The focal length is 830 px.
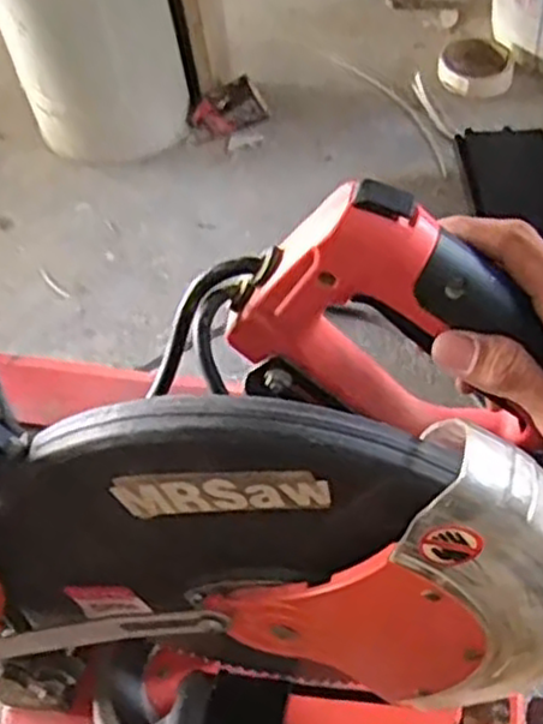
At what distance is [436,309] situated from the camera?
0.355m

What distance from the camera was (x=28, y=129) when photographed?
1.041 meters

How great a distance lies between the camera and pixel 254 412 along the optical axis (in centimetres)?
30.2

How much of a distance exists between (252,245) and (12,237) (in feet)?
0.811

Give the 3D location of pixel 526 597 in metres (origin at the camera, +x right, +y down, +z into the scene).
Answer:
(0.104, 0.096, 0.319)

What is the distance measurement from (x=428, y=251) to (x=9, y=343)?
0.573 metres

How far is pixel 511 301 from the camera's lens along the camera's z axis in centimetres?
35.1

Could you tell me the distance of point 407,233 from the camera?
337mm

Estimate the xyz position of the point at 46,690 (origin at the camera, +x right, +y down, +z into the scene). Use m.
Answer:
(-0.128, 0.188, 0.469)

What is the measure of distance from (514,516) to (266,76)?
862mm

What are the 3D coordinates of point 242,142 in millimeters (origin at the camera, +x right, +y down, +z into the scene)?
(-27, -240, 1004)

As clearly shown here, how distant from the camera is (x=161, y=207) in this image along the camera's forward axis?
95.5 centimetres

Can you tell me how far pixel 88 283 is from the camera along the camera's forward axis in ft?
2.886

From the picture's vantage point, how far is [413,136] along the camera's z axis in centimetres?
99.0

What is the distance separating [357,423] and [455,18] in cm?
99.4

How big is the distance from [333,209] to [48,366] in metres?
0.196

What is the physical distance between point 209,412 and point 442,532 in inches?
3.75

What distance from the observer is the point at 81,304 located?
862 mm
